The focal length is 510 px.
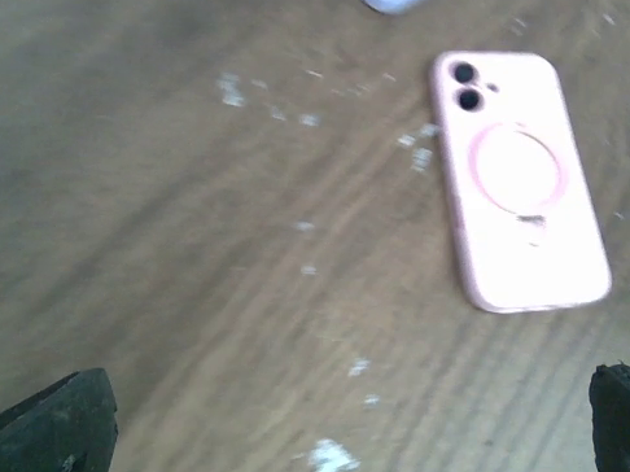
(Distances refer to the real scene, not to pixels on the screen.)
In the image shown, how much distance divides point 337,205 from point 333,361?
8.0 centimetres

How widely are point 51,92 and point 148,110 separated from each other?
53mm

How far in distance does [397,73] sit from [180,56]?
0.127 meters

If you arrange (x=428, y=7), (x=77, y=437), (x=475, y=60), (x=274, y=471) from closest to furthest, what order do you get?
(x=77, y=437), (x=274, y=471), (x=475, y=60), (x=428, y=7)

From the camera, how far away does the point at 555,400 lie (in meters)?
0.246

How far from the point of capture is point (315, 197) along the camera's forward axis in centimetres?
27.1

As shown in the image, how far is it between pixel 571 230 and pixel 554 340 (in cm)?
5.8

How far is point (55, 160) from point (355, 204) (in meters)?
0.158

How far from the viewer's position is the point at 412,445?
0.236 metres

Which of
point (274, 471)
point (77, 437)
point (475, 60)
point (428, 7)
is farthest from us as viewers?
point (428, 7)

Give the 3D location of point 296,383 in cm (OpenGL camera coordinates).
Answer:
(-0.9, -6.9, -24.2)

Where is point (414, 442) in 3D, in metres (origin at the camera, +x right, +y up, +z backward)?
(0.046, -0.096, -0.237)

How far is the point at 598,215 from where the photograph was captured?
0.279 metres

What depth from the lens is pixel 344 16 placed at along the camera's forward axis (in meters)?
0.310

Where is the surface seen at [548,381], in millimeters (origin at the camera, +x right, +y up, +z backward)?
(117, -73, -249)

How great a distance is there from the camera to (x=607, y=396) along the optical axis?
0.087m

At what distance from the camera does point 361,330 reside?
0.825 ft

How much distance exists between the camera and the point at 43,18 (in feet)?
0.968

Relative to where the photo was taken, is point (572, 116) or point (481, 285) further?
point (572, 116)

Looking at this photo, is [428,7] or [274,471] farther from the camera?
[428,7]

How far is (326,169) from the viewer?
27.7 centimetres

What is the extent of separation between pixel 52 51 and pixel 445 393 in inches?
11.04

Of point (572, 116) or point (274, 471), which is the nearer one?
point (274, 471)
